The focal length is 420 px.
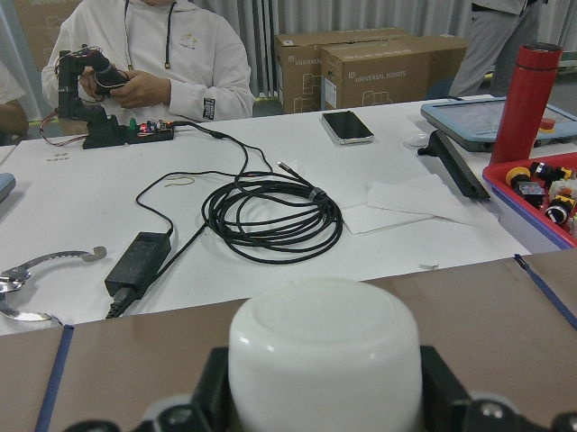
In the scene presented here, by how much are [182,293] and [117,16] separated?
3.234ft

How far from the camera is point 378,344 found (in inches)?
4.35

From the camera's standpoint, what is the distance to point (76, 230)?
67.0cm

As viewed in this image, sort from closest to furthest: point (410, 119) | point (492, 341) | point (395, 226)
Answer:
point (492, 341)
point (395, 226)
point (410, 119)

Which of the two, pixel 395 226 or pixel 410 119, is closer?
pixel 395 226

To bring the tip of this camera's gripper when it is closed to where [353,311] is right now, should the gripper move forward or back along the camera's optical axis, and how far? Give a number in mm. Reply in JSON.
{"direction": "back", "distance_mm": 35}

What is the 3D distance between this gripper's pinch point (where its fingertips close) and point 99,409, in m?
0.263

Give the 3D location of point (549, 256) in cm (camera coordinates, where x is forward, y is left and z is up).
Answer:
(46.6, -28.9, -4.6)

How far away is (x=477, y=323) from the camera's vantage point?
39.7cm

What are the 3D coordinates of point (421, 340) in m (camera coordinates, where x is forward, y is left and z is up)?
(0.384, -0.120, -0.114)

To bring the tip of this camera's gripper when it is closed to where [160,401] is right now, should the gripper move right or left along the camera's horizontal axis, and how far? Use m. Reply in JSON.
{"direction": "left", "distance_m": 0.118}

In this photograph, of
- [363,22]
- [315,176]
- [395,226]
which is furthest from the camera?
[363,22]

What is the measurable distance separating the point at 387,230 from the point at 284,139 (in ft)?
1.253

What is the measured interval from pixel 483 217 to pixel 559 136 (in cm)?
32.4

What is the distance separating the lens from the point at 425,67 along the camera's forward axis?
2.506 metres

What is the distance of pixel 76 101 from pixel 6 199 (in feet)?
0.898

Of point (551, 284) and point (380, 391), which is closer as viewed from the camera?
point (380, 391)

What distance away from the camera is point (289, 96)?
9.377 ft

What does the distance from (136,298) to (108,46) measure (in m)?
0.929

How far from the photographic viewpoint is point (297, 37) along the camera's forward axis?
289.1 cm

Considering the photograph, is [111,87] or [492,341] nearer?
[492,341]

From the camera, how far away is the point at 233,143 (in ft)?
3.016

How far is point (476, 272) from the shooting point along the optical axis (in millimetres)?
451

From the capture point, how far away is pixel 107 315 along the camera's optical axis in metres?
0.498

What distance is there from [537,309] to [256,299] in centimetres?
37.9

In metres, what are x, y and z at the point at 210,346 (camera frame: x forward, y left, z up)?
(0.386, 0.073, -0.120)

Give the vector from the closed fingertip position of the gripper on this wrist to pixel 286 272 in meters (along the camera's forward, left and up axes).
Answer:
(0.416, 0.018, -0.020)
